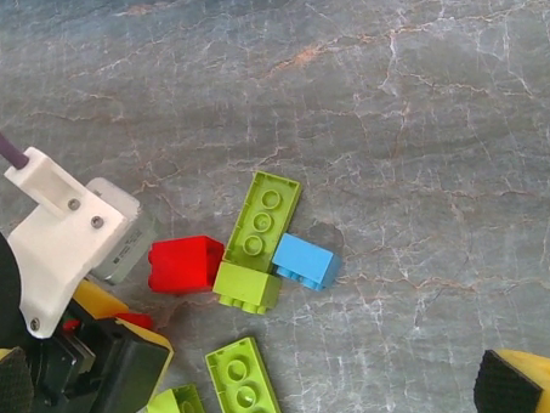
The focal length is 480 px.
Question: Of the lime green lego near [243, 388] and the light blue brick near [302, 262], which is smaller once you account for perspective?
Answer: the light blue brick

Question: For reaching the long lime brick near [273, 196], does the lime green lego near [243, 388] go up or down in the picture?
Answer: up

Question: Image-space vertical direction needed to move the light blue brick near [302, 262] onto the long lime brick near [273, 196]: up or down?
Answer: up

